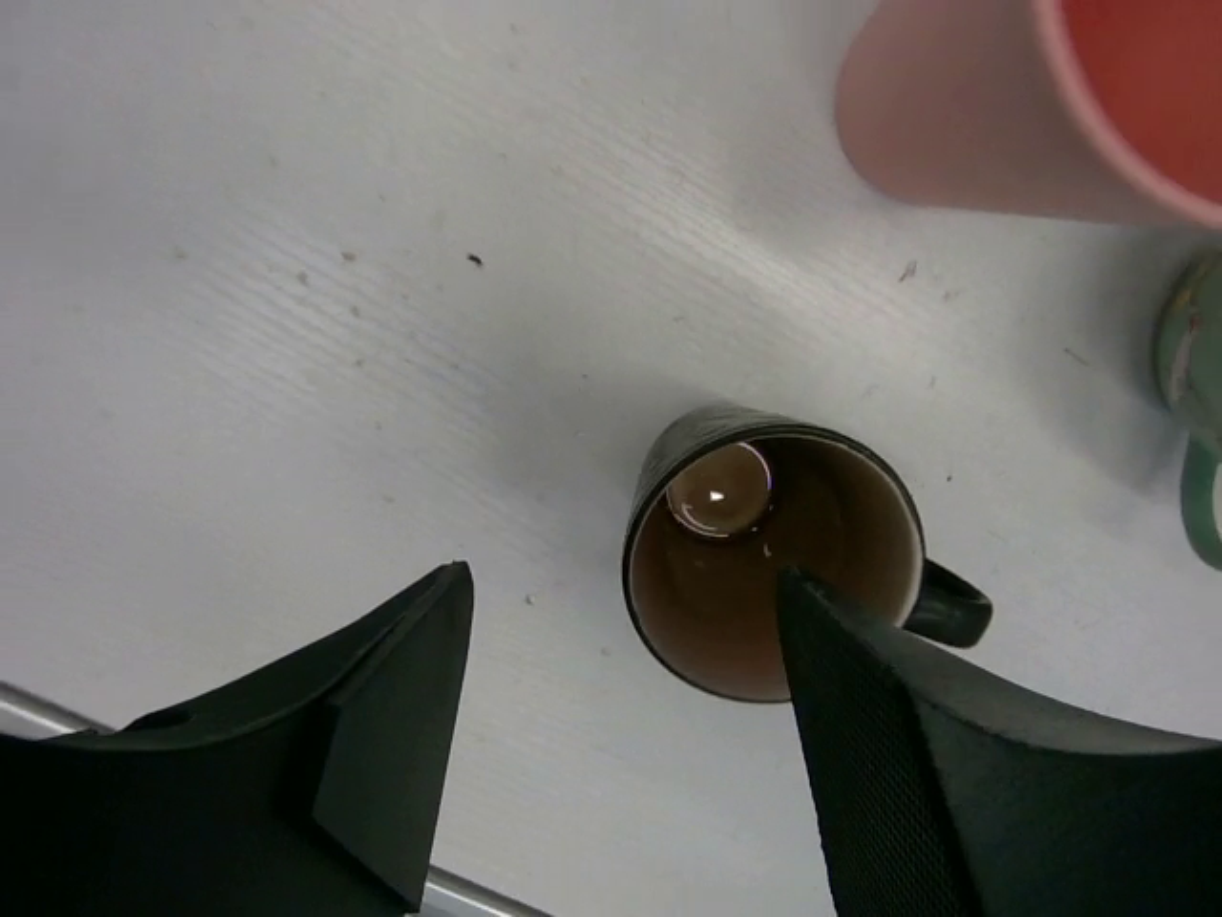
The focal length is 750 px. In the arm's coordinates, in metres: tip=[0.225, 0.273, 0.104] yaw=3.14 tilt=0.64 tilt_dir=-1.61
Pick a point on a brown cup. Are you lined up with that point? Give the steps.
Brown cup: pixel (749, 495)
Going straight down, the gripper lands at: (618, 535)
Offset right in the image ≈ 0.044 m
Offset up in the image ≈ -0.013 m (measured parallel to the ground, though from here the point appears above the landing spot)
Image right, in the arm's axes = (cos(yaw), sin(yaw)) = (cos(3.14), sin(3.14)) = (-1.000, 0.002)
Image up, in the arm's axes = (-sin(yaw), cos(yaw)) = (-0.002, -1.000)
Move = offset right × image right + offset up × image up = 0.044 × (-1.000, 0.002) + (-0.013) × (-0.002, -1.000) = (-0.044, 0.013) m
New position = tip + move = (0.225, 0.273) + (-0.044, 0.013) = (0.181, 0.286) m
Distance to move = √((-0.044)² + 0.013²) = 0.046 m
Lined up (within 0.02 m)? 0.046 ≥ 0.02, so no
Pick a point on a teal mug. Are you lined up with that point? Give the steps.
Teal mug: pixel (1190, 325)
Going straight down, the gripper lands at: (618, 535)
Offset right in the image ≈ 0.165 m
Offset up in the image ≈ 0.042 m
Image right, in the arm's axes = (cos(yaw), sin(yaw)) = (cos(3.14), sin(3.14)) = (-1.000, 0.002)
Image up, in the arm's axes = (-sin(yaw), cos(yaw)) = (-0.002, -1.000)
Move = offset right × image right + offset up × image up = 0.165 × (-1.000, 0.002) + 0.042 × (-0.002, -1.000) = (-0.165, -0.042) m
New position = tip + move = (0.225, 0.273) + (-0.165, -0.042) = (0.060, 0.231) m
Distance to move = √((-0.165)² + (-0.042)²) = 0.170 m
Lined up (within 0.02 m)? 0.170 ≥ 0.02, so no
